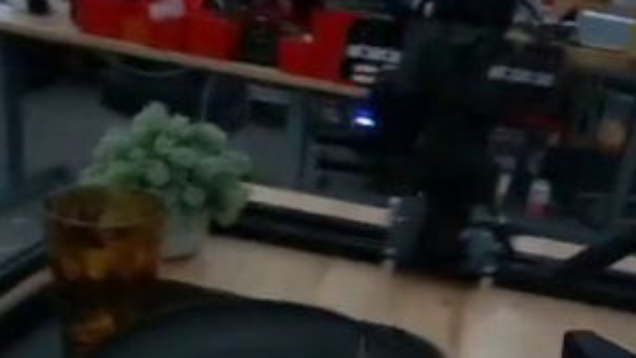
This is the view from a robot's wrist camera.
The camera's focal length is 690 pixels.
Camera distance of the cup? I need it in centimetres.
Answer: 54.6
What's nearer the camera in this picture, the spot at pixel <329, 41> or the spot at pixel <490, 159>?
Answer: spot at pixel <490, 159>
